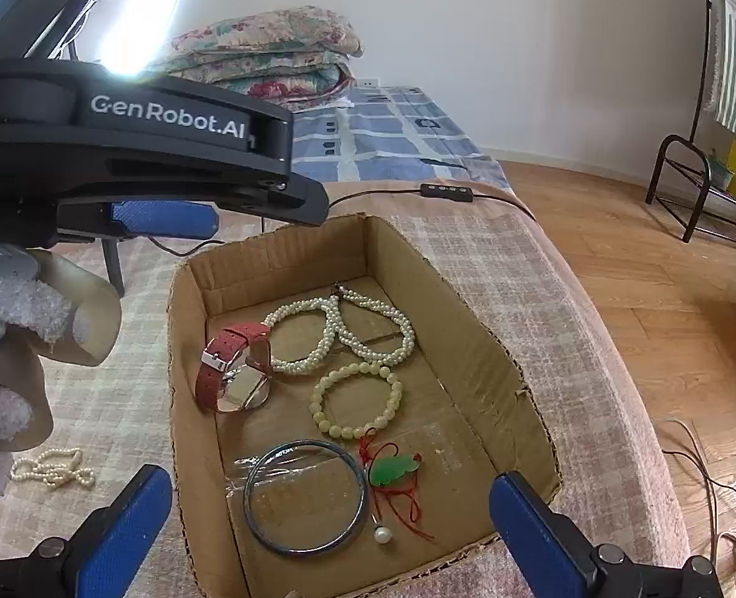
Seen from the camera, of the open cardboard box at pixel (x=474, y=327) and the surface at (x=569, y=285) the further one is the surface at (x=569, y=285).
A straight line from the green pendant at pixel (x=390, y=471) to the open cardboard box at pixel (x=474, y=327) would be 0.096 meters long.
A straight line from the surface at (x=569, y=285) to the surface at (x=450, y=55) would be 1.334 meters long.
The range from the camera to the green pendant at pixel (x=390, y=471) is 0.199 meters.
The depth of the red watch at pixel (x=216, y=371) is 0.205 meters.
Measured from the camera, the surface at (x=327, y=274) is 0.337 meters away.
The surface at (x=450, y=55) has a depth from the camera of 1.291 meters.
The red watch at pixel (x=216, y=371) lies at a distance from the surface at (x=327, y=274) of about 0.155 meters.
